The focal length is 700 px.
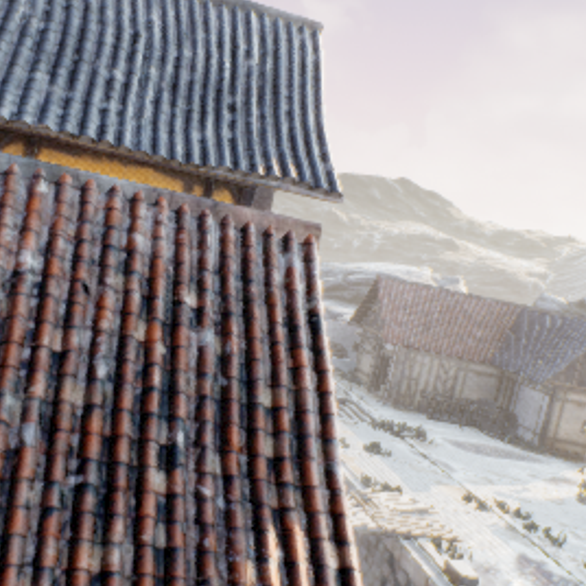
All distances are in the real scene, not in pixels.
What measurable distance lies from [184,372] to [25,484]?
149 centimetres

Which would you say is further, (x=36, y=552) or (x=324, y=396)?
(x=324, y=396)

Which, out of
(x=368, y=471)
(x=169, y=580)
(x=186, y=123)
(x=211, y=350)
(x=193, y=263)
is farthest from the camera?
(x=368, y=471)

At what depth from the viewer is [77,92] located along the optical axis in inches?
356

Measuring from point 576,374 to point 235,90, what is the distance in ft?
85.6

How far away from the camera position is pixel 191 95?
10.2m

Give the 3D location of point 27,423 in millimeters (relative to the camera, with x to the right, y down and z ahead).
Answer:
(-1857, 904, 4635)

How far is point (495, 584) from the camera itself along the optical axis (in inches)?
634

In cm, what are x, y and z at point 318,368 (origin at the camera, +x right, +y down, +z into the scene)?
(17, 64, 602)

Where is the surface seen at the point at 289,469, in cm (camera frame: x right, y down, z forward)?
(-6, 134, 539)

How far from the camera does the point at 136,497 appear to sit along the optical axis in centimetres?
474

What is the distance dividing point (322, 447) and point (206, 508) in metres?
1.17

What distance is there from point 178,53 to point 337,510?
7.60 meters

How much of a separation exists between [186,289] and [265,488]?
1.74 metres

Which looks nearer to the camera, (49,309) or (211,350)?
(49,309)

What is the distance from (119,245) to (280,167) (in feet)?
15.2

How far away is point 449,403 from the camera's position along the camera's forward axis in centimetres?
3544

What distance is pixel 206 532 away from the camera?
15.7ft

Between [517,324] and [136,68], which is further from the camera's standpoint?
[517,324]

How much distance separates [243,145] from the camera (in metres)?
10.0

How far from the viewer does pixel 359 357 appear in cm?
4022

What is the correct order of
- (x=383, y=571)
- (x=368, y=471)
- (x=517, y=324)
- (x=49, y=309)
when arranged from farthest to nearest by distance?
(x=517, y=324) > (x=368, y=471) > (x=383, y=571) > (x=49, y=309)

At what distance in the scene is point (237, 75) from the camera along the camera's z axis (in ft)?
35.3
